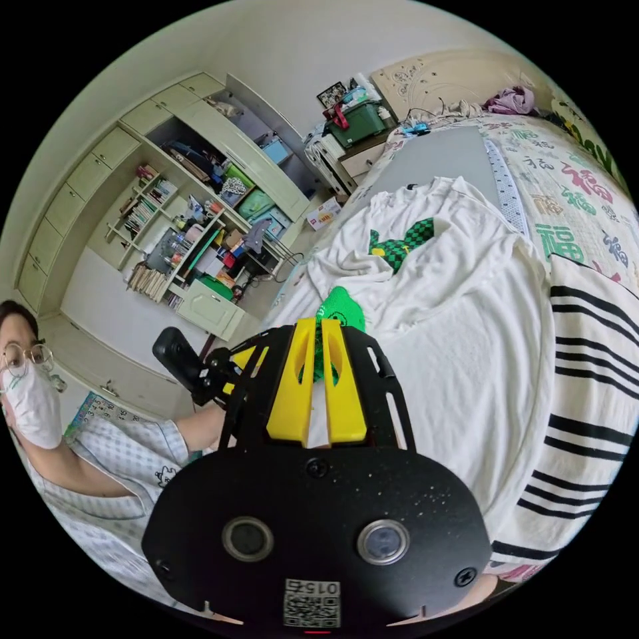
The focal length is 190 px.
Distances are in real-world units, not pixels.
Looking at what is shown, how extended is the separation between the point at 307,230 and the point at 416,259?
244.9 centimetres

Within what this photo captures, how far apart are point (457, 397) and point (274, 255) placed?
2520 mm

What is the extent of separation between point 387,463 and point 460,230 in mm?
489

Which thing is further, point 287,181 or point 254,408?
point 287,181

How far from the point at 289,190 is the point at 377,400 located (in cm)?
306.7

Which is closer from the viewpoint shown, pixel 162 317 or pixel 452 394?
pixel 452 394

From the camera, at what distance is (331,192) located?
268.7 centimetres

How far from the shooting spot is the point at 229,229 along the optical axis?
2.20m

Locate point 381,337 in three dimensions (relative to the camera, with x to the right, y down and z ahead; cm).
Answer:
(11.9, 2.7, 34.1)

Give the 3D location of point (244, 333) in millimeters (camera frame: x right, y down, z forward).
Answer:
(-885, 118, 2155)

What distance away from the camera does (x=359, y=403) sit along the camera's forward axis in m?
0.07

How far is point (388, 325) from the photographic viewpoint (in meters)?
0.34

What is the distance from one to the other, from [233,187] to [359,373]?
8.974ft

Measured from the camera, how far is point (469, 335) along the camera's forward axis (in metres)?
0.24

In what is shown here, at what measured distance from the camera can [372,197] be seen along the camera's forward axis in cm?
67.1

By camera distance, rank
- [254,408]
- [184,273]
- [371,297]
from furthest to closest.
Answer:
[184,273] → [371,297] → [254,408]

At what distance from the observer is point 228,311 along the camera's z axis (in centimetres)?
227.0

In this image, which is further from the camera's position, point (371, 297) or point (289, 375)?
point (371, 297)

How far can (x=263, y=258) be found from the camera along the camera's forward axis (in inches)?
88.10

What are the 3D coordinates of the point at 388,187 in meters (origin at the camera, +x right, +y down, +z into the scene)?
(0.297, -0.572, 0.636)

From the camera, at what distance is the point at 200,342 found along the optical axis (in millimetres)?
2636

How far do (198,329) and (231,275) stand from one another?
1002 mm

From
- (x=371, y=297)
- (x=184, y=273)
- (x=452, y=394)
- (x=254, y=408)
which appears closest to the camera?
(x=254, y=408)
